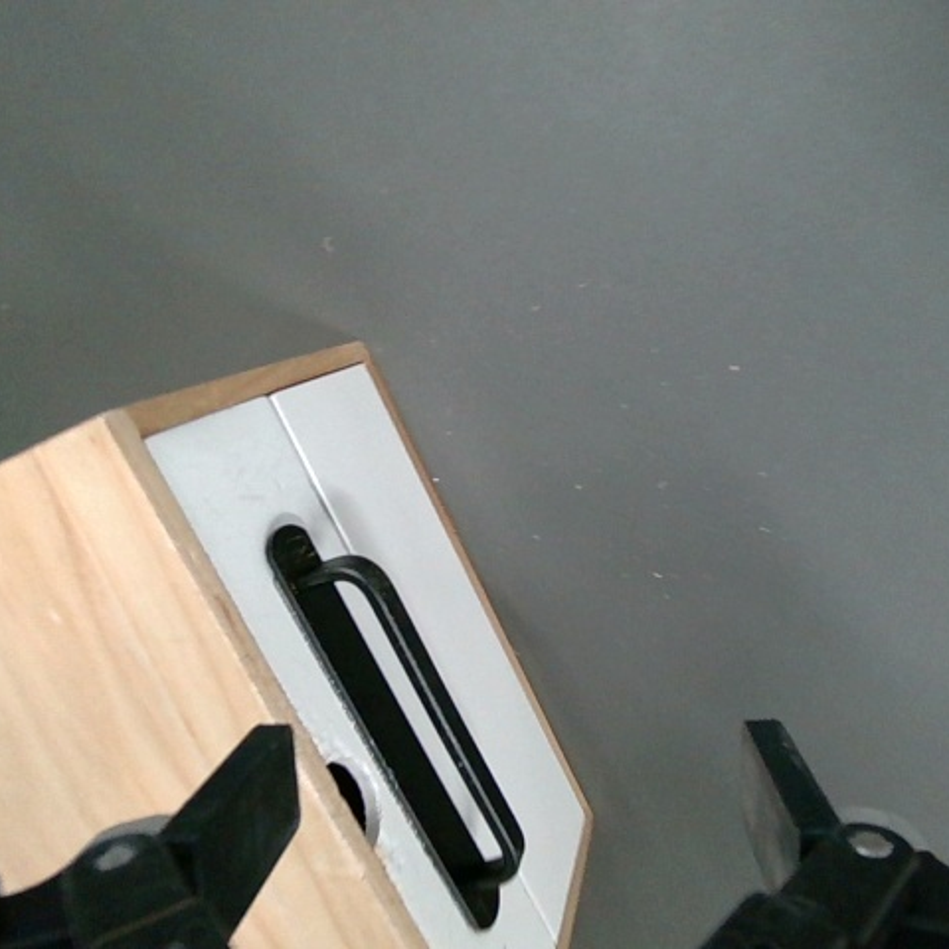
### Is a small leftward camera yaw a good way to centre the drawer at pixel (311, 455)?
Yes

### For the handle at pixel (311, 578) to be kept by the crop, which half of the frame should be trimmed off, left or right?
Right

